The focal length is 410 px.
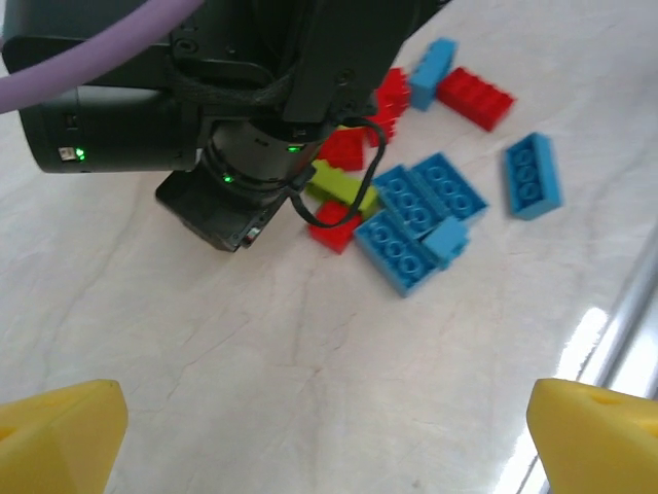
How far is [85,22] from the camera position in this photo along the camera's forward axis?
0.126 metres

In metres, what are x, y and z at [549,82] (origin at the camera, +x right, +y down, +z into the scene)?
(0.218, -0.159, 0.384)

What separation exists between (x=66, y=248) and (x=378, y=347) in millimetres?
289

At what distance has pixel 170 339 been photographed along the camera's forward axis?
1.046ft

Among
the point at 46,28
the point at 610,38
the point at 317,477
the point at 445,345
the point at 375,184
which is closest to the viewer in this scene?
the point at 46,28

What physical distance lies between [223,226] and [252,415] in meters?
0.139

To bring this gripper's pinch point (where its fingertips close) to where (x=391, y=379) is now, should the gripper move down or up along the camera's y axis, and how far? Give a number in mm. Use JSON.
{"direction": "down", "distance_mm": 59}

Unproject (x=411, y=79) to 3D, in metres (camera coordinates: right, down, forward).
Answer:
(0.081, -0.154, 0.367)

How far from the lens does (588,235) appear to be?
1.052ft

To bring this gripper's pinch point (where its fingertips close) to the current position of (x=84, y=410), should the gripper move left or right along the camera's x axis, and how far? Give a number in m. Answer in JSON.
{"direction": "left", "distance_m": 0.048}

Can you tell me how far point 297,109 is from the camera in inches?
5.81

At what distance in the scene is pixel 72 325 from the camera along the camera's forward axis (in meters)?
0.331

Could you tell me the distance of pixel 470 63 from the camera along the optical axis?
40.3cm

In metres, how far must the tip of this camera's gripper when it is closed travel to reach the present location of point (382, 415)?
0.211

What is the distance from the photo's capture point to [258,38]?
14.7 cm

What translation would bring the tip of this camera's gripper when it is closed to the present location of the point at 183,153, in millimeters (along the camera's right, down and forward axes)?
(-58, -74, 73)

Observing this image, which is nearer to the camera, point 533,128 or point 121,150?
point 121,150

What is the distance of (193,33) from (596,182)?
1.119ft

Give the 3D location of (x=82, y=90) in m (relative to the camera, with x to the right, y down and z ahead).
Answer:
(-0.084, -0.055, 0.140)

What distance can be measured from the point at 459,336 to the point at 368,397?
0.081 metres

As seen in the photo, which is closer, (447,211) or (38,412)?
(38,412)

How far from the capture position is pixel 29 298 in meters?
0.345

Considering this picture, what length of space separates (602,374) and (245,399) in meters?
0.255

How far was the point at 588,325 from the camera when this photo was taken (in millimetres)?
293

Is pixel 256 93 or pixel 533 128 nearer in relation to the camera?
pixel 256 93

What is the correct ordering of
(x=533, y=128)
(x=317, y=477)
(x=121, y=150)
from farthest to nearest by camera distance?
1. (x=533, y=128)
2. (x=317, y=477)
3. (x=121, y=150)

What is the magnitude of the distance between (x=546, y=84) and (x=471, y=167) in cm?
12.2
